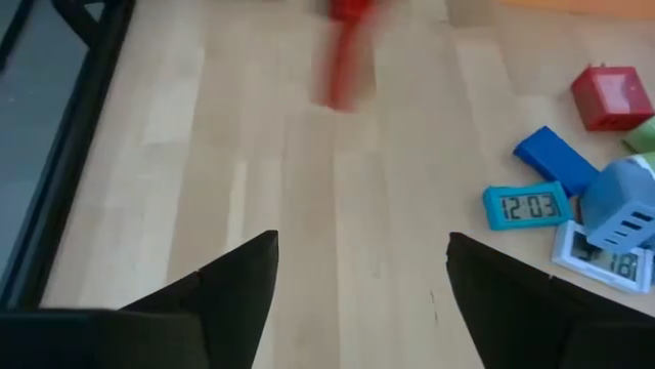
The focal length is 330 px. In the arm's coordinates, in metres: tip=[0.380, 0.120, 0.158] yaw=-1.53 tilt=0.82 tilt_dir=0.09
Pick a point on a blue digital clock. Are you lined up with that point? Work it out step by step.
Blue digital clock: pixel (528, 206)
Going straight down, the gripper lands at: (355, 309)
Offset right in the picture ≈ 0.147 m
Offset up in the picture ≈ 0.078 m
Picture right, in the arm's axes = (cos(yaw), sin(yaw)) = (cos(-1.53), sin(-1.53)) = (0.041, -0.999)
Picture up, in the arm's axes = (-sin(yaw), cos(yaw)) = (0.999, 0.041)
Move = offset right × picture right + offset up × picture up = 0.147 × (0.041, -0.999) + 0.078 × (0.999, 0.041) = (0.084, -0.144) m
Target = tip + move = (0.380, 0.120) + (0.084, -0.144) = (0.464, -0.024) m
Length of the move = √(0.084² + (-0.144)²) = 0.167 m
Lined up (within 0.02 m)? 0.167 ≥ 0.02, so no
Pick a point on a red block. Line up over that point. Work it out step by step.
Red block: pixel (612, 101)
Going straight down, the gripper lands at: (355, 309)
Offset right in the picture ≈ 0.239 m
Offset up in the picture ≈ 0.171 m
Picture right, in the arm's axes = (cos(yaw), sin(yaw)) = (cos(-1.53), sin(-1.53)) = (0.041, -0.999)
Picture up, in the arm's axes = (-sin(yaw), cos(yaw)) = (0.999, 0.041)
Move = offset right × picture right + offset up × picture up = 0.239 × (0.041, -0.999) + 0.171 × (0.999, 0.041) = (0.181, -0.232) m
Target = tip + move = (0.380, 0.120) + (0.181, -0.232) = (0.561, -0.112) m
Length of the move = √(0.181² + (-0.232)²) = 0.294 m
Lined up before the move (within 0.02 m)? 0.294 ≥ 0.02, so no
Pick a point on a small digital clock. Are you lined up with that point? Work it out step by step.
Small digital clock: pixel (619, 270)
Going straight down, the gripper lands at: (355, 309)
Offset right in the picture ≈ 0.202 m
Offset up in the picture ≈ 0.025 m
Picture right, in the arm's axes = (cos(yaw), sin(yaw)) = (cos(-1.53), sin(-1.53)) = (0.041, -0.999)
Picture up, in the arm's axes = (-sin(yaw), cos(yaw)) = (0.999, 0.041)
Move = offset right × picture right + offset up × picture up = 0.202 × (0.041, -0.999) + 0.025 × (0.999, 0.041) = (0.033, -0.201) m
Target = tip + move = (0.380, 0.120) + (0.033, -0.201) = (0.413, -0.081) m
Length of the move = √(0.033² + (-0.201)²) = 0.204 m
Lined up (within 0.02 m)? 0.204 ≥ 0.02, so no
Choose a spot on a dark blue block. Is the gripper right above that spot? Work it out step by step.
Dark blue block: pixel (542, 150)
Going straight down, the gripper lands at: (355, 309)
Offset right in the picture ≈ 0.170 m
Offset up in the picture ≈ 0.129 m
Picture right, in the arm's axes = (cos(yaw), sin(yaw)) = (cos(-1.53), sin(-1.53)) = (0.041, -0.999)
Picture up, in the arm's axes = (-sin(yaw), cos(yaw)) = (0.999, 0.041)
Move = offset right × picture right + offset up × picture up = 0.170 × (0.041, -0.999) + 0.129 × (0.999, 0.041) = (0.136, -0.165) m
Target = tip + move = (0.380, 0.120) + (0.136, -0.165) = (0.516, -0.045) m
Length of the move = √(0.136² + (-0.165)²) = 0.214 m
Lined up (within 0.02 m)? 0.214 ≥ 0.02, so no
